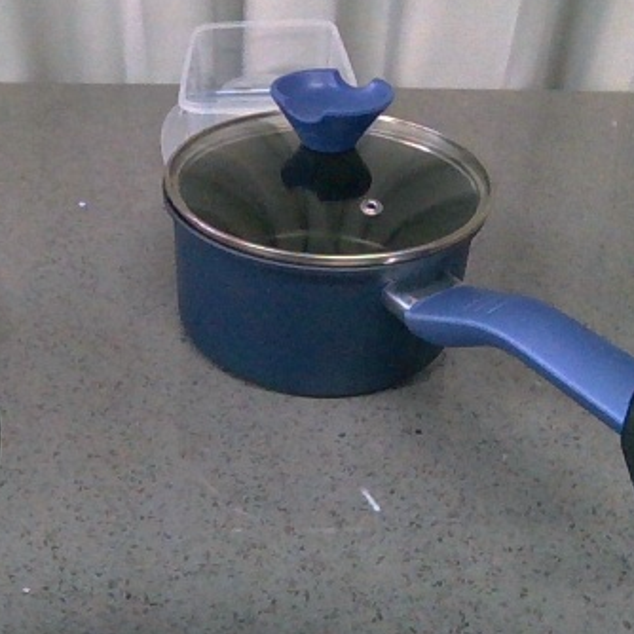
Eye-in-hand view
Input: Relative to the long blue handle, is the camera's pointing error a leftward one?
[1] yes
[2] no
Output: 1
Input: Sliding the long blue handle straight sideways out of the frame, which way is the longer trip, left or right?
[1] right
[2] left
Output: 2
